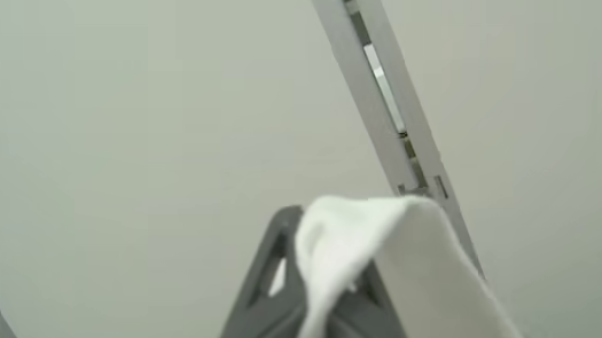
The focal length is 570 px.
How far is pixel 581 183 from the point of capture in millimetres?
711

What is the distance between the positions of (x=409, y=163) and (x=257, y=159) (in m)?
0.224

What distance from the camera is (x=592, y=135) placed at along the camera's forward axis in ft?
2.254

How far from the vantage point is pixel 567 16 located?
65.2 centimetres

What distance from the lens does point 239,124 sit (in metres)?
0.831

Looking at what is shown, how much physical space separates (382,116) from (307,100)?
10.5 centimetres

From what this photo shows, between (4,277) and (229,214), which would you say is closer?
(229,214)

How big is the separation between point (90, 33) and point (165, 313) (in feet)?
1.655

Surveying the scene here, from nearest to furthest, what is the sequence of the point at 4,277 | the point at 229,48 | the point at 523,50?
the point at 523,50 → the point at 229,48 → the point at 4,277

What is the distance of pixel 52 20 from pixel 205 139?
29.9cm

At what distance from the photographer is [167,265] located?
0.977m

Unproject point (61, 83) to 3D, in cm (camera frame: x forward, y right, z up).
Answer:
(89.8, -38.3, 13.7)

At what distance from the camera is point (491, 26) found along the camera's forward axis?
684 mm

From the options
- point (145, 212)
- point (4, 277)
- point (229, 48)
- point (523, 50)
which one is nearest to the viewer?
point (523, 50)

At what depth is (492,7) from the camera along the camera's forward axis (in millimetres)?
676

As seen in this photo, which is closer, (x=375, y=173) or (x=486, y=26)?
(x=486, y=26)

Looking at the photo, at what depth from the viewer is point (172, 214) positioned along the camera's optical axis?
932mm

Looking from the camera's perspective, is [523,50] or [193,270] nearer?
[523,50]

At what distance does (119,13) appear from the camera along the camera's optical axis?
0.818 metres

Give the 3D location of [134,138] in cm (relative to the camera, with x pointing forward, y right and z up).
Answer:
(89.5, -26.4, 4.9)

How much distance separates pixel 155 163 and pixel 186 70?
0.171 m

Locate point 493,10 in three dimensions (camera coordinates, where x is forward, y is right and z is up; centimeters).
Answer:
(67.7, 22.9, 18.8)

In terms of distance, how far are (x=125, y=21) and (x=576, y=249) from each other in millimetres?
699
